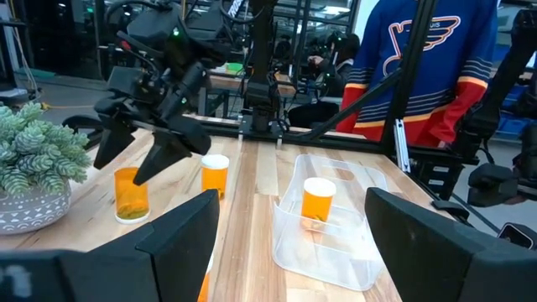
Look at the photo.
Estimate the left/right move needed to align the gripper with the white cap @ 320,187. No need to be exact.
Answer: right: 2 in
If we only count the gripper's forward direction, how far is the white cap @ 320,187 from the fingertips? No need to be exact.
Answer: 10 in
How far should you strafe to line up with the plant @ 45,159? No need to be exact.
Answer: left: 10 in
What is the depth value of the plant @ 45,159? No need to be exact.
Answer: 12 in
